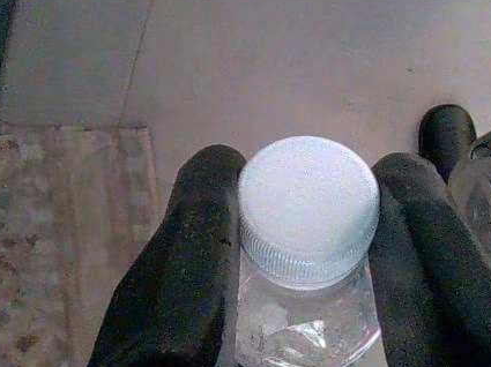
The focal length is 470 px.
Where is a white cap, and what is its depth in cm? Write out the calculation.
Position in the image: (309, 193)
Endpoints: (309, 136), (309, 287)
Apparent size = 287 − 136 = 151 px
Actual size ≈ 2.9 cm
Distance from the camera = focal length × actual size ÷ apparent size = 470 × 2.9 ÷ 151 = 9.0 cm
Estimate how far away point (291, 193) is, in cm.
8.4
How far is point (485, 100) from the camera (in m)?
0.592
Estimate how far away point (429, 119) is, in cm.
60.2
